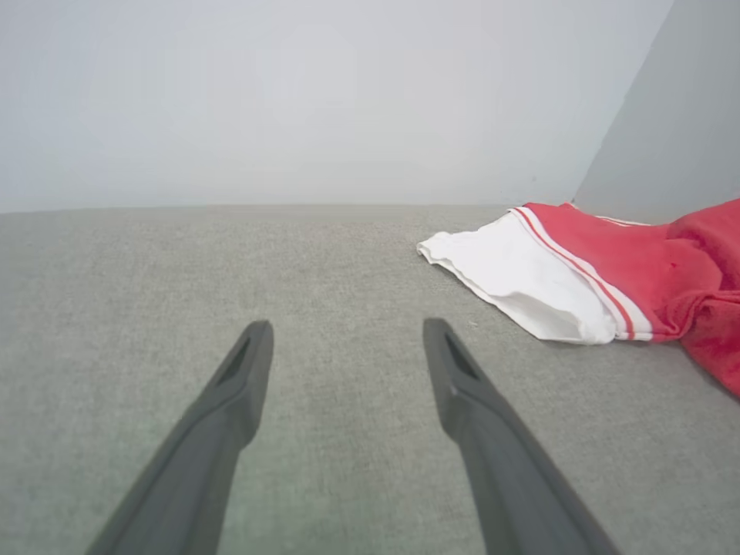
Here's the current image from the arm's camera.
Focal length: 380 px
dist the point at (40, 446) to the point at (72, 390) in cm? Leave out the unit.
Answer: 2.8
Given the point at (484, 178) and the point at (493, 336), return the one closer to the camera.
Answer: point at (493, 336)
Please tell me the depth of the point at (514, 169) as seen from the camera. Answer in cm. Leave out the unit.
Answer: 63.7
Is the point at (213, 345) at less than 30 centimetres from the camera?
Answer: Yes
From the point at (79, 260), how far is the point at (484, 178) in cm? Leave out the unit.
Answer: 56.2
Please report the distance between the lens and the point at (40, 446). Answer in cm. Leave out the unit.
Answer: 14.7
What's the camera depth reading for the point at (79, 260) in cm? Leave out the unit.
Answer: 24.6
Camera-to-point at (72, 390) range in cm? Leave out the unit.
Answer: 16.8
